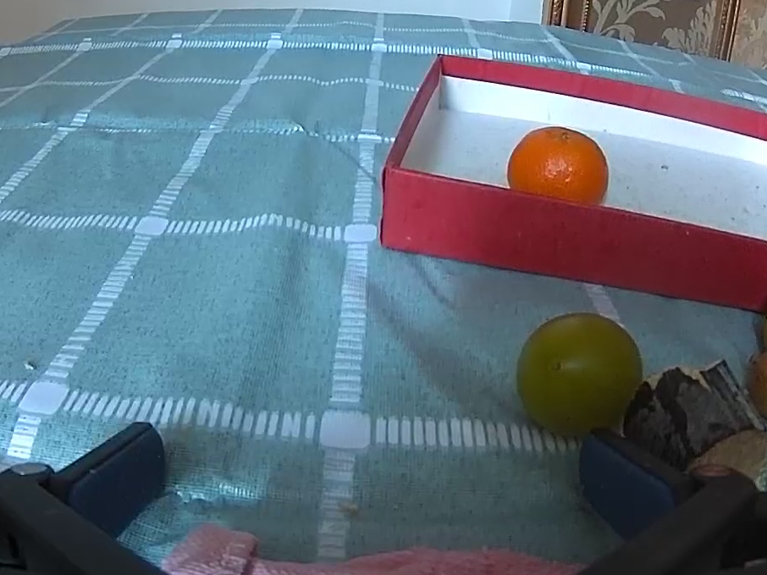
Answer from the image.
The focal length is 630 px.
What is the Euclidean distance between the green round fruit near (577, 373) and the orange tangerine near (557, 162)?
4.9 in.
